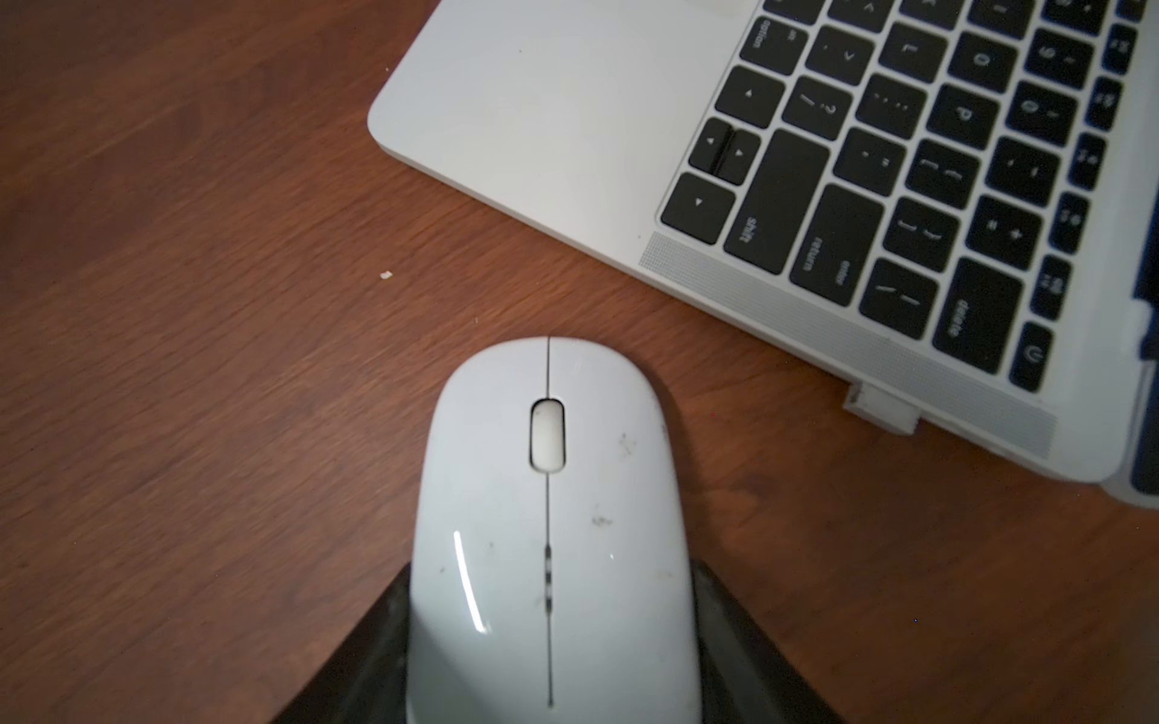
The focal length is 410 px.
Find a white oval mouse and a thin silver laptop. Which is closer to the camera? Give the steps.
White oval mouse: pixel (553, 627), depth ~ 7.5 cm
Thin silver laptop: pixel (875, 174), depth ~ 11.3 cm
Depths: 7.5 < 11.3
Closer: white oval mouse
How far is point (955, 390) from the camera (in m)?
0.101
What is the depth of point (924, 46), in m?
0.121
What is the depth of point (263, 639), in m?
0.105
